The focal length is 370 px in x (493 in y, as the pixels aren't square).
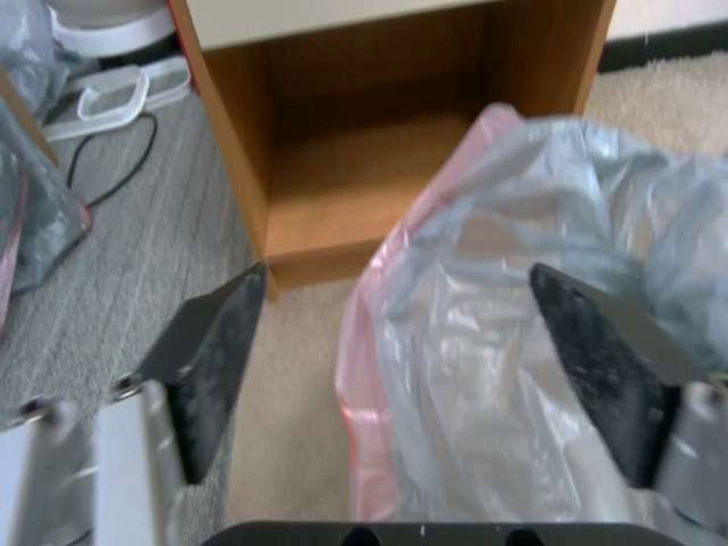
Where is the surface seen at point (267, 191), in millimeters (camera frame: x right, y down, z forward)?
(-134, -85, 513)

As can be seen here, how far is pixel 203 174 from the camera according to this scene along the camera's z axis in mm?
688

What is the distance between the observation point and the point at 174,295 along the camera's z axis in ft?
1.794

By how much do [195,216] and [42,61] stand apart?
486mm

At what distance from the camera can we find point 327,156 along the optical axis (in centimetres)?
57.0

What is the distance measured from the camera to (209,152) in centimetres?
72.1

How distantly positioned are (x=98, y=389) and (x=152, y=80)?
24.44 inches

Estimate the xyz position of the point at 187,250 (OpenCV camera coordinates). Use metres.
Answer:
(-0.283, -0.028, 0.590)

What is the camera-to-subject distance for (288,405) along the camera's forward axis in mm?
440

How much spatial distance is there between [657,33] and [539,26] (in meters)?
0.475

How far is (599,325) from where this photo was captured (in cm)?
9.8

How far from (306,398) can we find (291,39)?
0.430 meters

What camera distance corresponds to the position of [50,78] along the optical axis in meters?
0.786

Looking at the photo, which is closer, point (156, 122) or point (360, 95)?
point (360, 95)

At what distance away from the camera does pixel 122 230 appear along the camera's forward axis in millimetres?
626

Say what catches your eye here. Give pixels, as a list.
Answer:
- garbage bag (486, 341)

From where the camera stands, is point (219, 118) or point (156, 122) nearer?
point (219, 118)

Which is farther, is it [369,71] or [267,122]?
[369,71]
